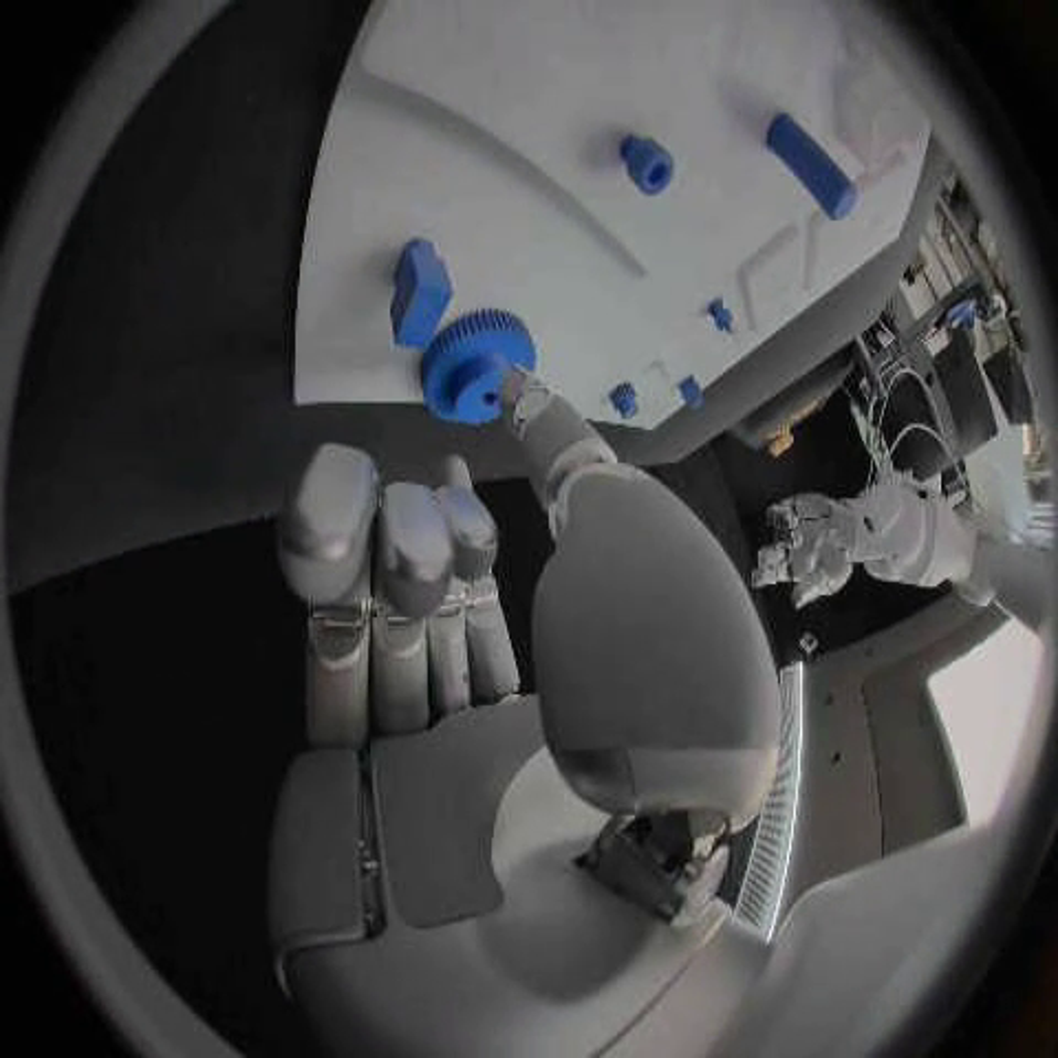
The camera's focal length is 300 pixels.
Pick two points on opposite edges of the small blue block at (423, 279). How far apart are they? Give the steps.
True size ≈ 3.2 cm
Edge pixels: (417, 351), (427, 241)
Size in the image = √((427 − 417)² + (351 − 241)²) = 110 px
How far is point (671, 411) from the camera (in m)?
0.335
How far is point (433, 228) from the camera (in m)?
0.079
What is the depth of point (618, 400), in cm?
23.0
